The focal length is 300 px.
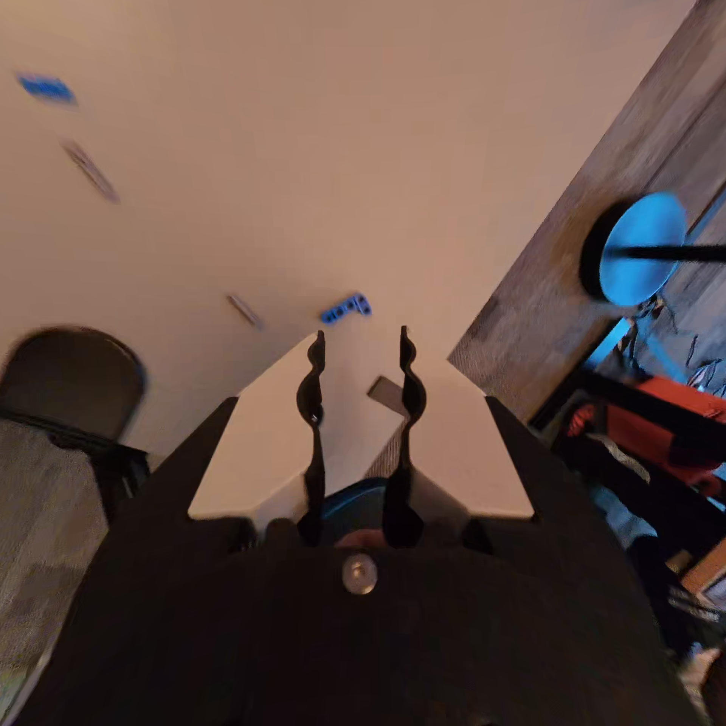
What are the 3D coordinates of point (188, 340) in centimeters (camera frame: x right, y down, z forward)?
(-10.4, -1.4, 18.2)

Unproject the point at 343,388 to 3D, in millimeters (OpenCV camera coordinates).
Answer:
(-14, 19, 219)

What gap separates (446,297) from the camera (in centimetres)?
21.7

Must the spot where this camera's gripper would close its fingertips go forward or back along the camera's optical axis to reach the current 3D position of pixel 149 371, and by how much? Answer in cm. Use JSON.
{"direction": "forward", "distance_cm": 2.9}

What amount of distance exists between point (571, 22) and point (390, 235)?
160mm

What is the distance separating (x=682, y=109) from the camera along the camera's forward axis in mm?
939

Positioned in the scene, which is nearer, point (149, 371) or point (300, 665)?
point (300, 665)

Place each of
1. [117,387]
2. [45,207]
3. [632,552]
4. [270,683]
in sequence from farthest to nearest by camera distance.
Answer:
[632,552] → [117,387] → [45,207] → [270,683]

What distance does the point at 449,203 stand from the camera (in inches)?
7.70

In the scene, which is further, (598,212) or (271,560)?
(598,212)

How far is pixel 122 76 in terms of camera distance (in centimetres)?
13.8

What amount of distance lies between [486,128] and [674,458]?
4.315 ft

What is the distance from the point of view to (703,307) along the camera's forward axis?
1292 mm

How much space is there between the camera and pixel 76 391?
17.0 centimetres

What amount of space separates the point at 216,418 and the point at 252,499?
0.030 m

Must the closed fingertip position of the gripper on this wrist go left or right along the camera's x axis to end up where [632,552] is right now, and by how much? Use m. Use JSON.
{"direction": "right", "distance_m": 0.807}

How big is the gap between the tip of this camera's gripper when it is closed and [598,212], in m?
1.214

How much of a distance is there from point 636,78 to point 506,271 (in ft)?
0.466

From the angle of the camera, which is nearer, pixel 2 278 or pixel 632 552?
pixel 2 278

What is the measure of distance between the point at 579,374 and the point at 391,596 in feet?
4.555

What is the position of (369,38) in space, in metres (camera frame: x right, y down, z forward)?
(0.004, -0.168, 0.157)

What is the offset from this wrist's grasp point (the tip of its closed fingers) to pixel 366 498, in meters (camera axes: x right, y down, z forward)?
(0.001, 0.091, 0.019)

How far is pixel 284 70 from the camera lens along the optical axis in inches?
6.01

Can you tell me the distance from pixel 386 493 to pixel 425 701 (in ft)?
0.527

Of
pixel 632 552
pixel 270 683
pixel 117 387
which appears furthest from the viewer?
pixel 632 552

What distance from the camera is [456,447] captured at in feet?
0.252

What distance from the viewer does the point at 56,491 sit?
80.8cm
